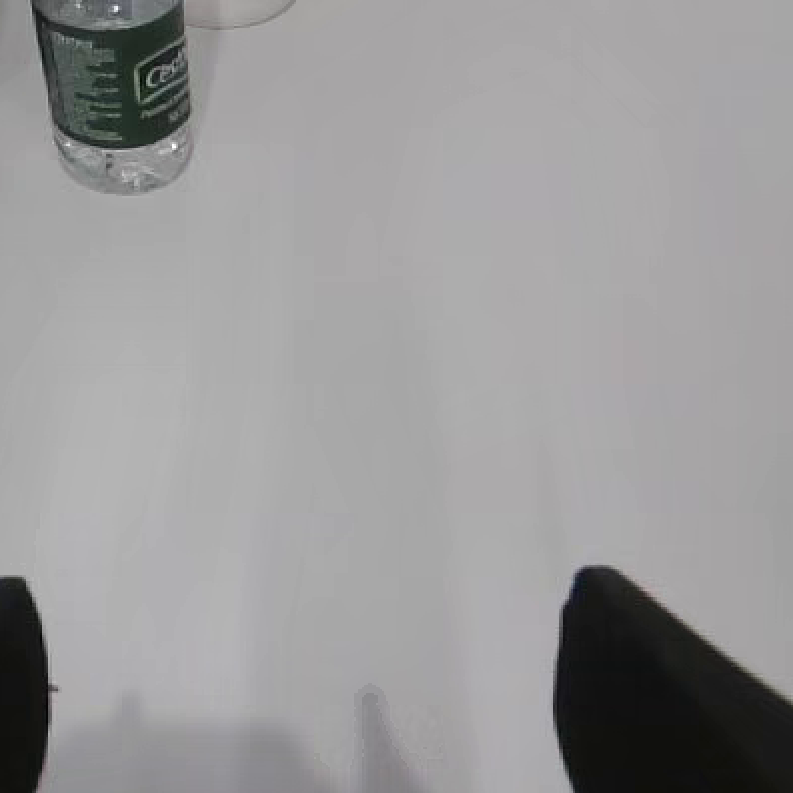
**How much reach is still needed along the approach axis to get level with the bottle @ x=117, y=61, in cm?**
~28.8 cm

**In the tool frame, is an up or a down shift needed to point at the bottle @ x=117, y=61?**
up

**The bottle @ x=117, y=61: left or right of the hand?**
left

